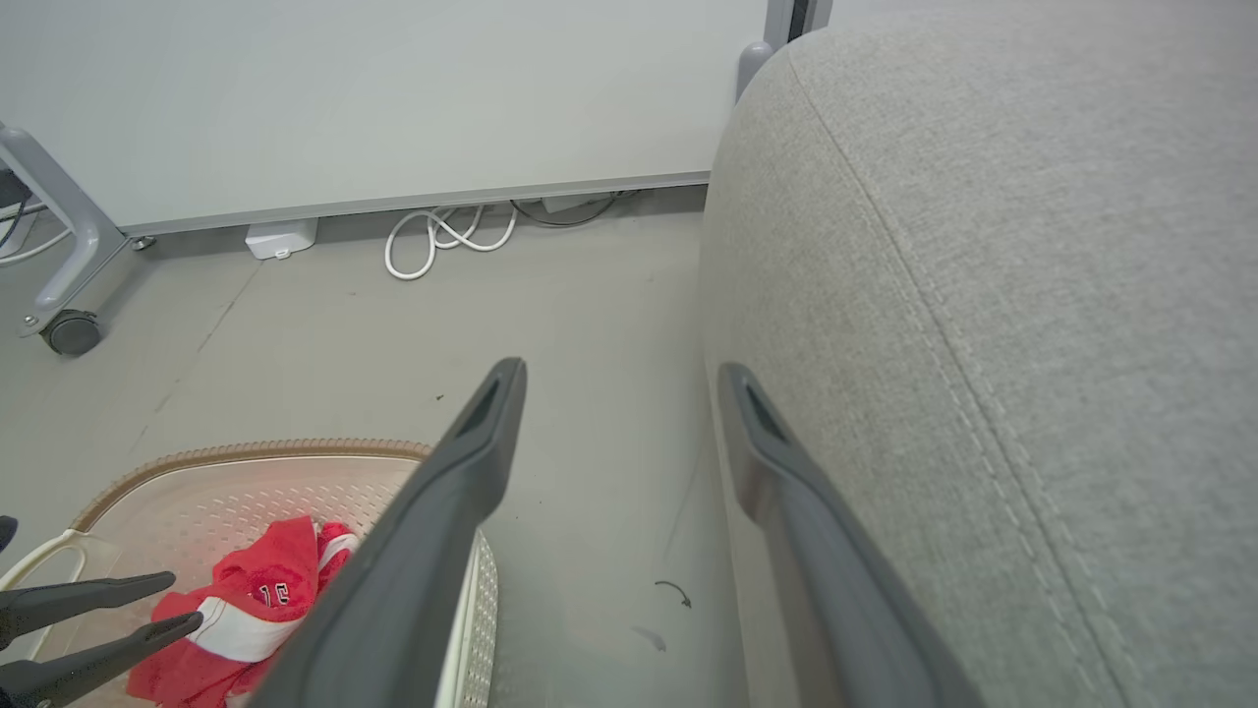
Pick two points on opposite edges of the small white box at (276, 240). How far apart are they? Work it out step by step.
Real size ≈ 10.0 cm
Edge pixels: (246, 244), (315, 236)
Size in pixels = √((315 - 246)² + (244 - 236)²) = 69 px
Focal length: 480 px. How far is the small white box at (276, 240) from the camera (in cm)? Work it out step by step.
Distance = focal length · real size / size in pixels = 480 · 10.0 / 69 = 69.6 cm
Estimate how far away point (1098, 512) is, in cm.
10.1
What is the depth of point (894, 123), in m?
0.204
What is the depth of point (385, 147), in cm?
62.1
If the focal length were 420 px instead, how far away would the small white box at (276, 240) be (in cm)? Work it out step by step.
Distance = focal length · real size / size in pixels = 420 · 10.0 / 69 = 60.9 cm
